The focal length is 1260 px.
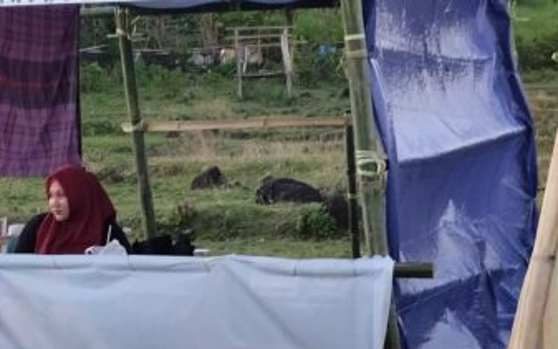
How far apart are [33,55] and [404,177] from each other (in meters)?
2.80

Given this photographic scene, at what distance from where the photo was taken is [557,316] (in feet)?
11.7

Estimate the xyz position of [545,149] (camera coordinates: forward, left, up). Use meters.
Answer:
(16.67, -3.45, 0.33)

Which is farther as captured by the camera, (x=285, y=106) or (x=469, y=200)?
(x=285, y=106)

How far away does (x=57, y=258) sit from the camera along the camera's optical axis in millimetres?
5507

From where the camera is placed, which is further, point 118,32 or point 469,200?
point 118,32

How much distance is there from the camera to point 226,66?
24.6m

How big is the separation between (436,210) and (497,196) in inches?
64.8

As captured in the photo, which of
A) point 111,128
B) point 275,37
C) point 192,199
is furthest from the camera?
point 275,37

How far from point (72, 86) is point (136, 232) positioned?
4668 millimetres

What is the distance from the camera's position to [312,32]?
25.7 m

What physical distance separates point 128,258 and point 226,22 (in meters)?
20.6

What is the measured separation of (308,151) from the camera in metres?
18.5

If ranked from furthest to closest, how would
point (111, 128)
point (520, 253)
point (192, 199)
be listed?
point (111, 128) → point (192, 199) → point (520, 253)

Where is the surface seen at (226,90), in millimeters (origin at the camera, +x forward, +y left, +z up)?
(22820, 963, 1536)

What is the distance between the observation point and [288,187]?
1466cm

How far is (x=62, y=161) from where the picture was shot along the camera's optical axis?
782 cm

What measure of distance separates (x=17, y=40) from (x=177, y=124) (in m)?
1.23

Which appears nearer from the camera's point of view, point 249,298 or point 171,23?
point 249,298

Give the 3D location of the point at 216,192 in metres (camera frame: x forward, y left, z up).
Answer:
(15.30, 0.77, -0.22)

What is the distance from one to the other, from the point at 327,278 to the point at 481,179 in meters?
2.66

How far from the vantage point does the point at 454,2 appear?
7.83 m

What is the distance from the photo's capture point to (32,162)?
770 centimetres
